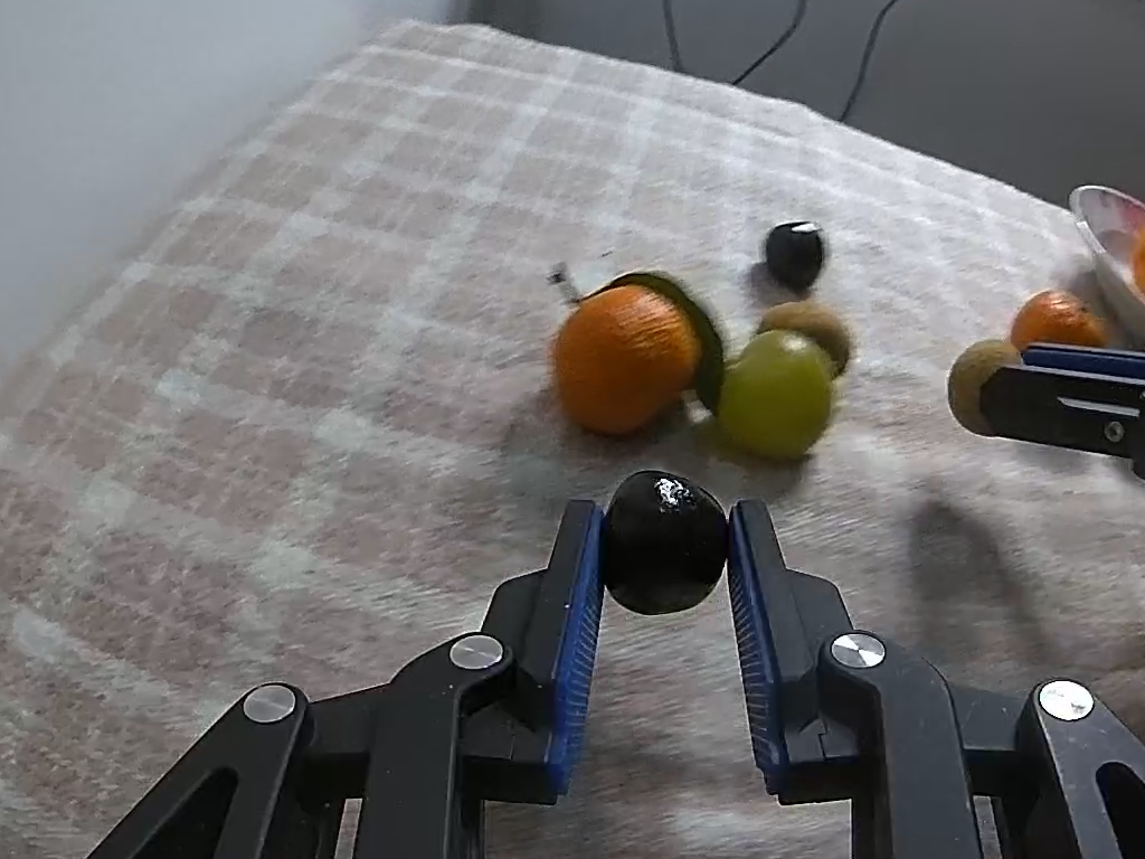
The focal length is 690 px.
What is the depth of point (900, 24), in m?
0.579
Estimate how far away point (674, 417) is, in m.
0.185
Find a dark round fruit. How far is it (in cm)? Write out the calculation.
Location: (664, 544)
Opposite edges: (665, 471), (665, 614)
Span in the image = 614 - 471 = 143 px
Actual span ≈ 2.5 cm
Distance from the camera = focal length * actual span / span in the image = 690 * 2.5 / 143 = 12.1 cm
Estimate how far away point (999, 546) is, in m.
0.176
